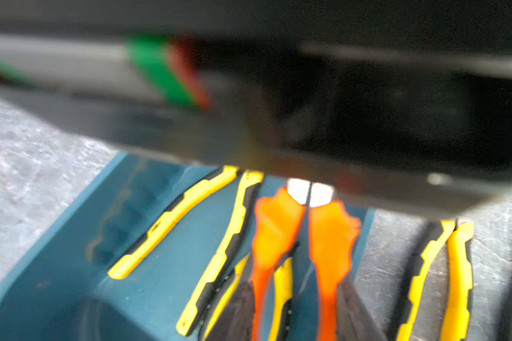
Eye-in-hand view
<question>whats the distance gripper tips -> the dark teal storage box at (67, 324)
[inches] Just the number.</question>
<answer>6.5</answer>
